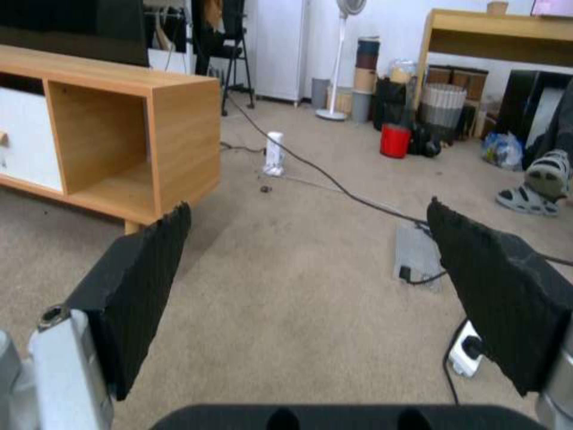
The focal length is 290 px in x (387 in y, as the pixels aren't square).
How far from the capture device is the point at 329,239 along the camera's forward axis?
1.064m

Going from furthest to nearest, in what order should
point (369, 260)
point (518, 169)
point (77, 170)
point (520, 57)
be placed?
point (520, 57) → point (518, 169) → point (369, 260) → point (77, 170)

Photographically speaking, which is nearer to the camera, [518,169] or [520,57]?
[518,169]

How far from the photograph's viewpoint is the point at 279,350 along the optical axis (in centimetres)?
65.2

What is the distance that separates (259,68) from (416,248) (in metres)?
2.887

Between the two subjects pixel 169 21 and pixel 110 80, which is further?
pixel 169 21

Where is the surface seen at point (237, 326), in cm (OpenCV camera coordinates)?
(-11.8, 20.2, 69.4)

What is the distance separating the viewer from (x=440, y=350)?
27.34 inches

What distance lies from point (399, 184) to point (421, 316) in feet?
3.100

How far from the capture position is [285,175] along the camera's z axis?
1543 millimetres

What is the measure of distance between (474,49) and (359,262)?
2.382m

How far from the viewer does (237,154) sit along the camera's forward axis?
175.0 centimetres

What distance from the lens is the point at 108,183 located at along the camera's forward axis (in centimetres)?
84.7

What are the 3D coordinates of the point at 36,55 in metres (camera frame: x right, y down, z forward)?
(-0.794, -0.378, 0.917)

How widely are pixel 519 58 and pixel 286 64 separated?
2191mm

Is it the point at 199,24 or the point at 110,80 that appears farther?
the point at 199,24

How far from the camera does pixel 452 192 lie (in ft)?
5.236

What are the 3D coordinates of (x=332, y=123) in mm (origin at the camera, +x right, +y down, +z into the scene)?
(434, -650, 2788)

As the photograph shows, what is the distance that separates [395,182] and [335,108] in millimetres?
1719

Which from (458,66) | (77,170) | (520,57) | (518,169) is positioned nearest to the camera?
(77,170)

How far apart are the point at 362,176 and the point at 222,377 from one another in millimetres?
1274

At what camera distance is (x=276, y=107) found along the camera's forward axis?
321.8 centimetres

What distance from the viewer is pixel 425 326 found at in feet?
2.459
